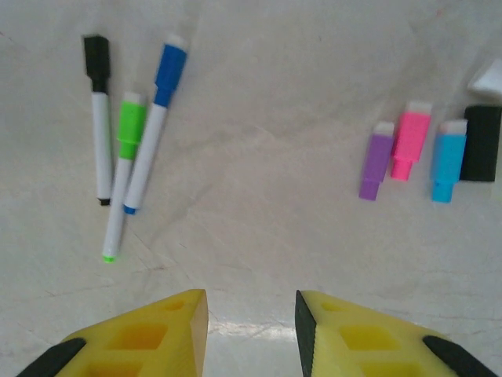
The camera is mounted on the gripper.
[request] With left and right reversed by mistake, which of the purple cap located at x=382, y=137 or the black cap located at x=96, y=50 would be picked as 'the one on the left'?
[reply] The purple cap
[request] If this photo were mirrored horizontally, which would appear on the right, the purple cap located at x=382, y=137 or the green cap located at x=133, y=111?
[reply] The green cap
